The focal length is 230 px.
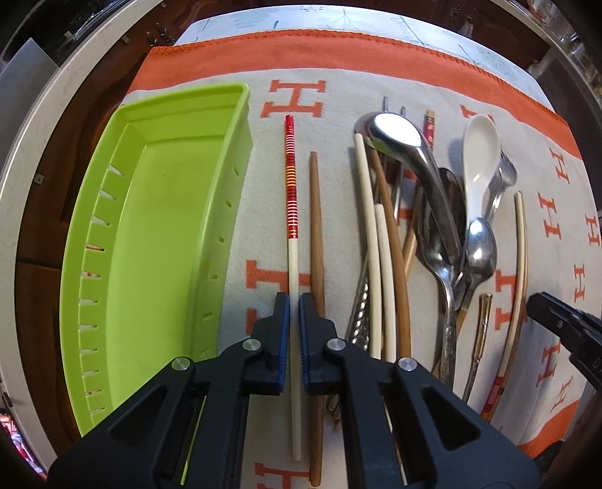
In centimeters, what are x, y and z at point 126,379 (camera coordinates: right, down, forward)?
(-12.2, 10.4, 10.9)

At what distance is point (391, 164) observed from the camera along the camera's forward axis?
4.98 inches

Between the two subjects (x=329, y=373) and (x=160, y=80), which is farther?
(x=160, y=80)

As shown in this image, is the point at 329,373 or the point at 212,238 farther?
the point at 212,238

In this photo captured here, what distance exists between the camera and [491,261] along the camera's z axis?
0.097 metres

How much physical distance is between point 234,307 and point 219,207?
55 mm

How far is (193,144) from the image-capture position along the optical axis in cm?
14.0

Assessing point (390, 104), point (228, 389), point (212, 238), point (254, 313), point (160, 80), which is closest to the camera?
point (228, 389)

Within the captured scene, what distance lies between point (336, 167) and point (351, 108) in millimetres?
51

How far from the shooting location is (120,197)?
0.130 m

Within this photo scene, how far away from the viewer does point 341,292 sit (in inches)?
4.54

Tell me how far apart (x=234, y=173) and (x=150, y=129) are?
0.088 m

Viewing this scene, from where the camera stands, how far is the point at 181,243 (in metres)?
0.126

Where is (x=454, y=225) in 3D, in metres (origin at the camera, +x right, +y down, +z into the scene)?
(0.084, -0.006, 0.101)

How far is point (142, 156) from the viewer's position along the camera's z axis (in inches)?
5.62

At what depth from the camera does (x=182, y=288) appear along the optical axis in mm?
120

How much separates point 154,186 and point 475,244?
0.206 m
